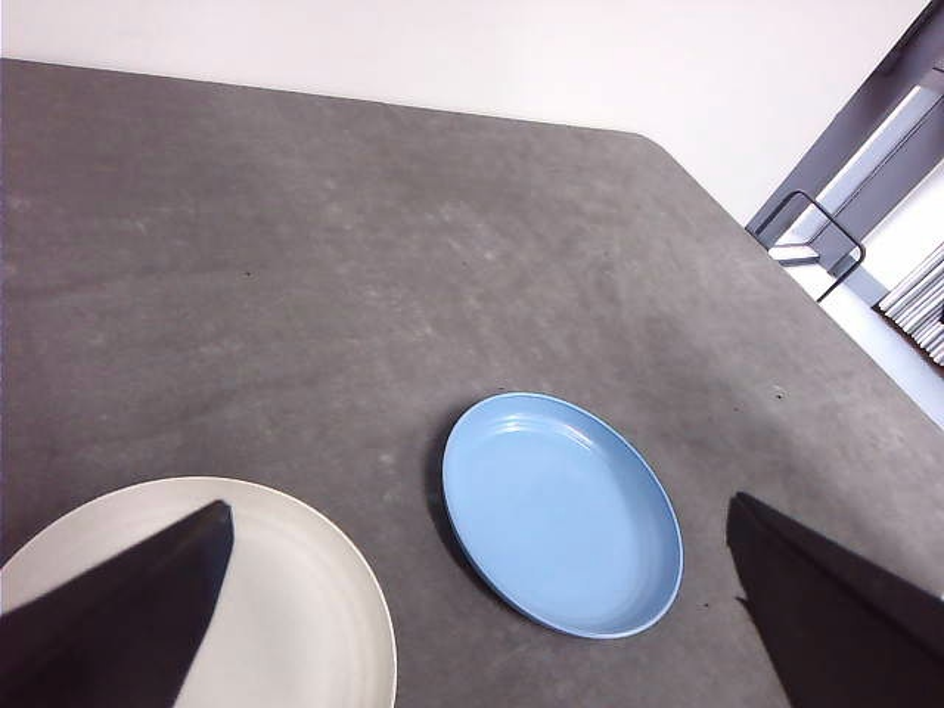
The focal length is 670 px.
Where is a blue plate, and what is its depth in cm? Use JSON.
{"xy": [561, 508], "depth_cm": 51.6}
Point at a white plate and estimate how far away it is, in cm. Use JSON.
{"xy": [303, 621], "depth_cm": 38.3}
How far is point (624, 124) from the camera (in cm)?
115.0
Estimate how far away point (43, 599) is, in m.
0.09
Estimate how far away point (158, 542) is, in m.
0.10
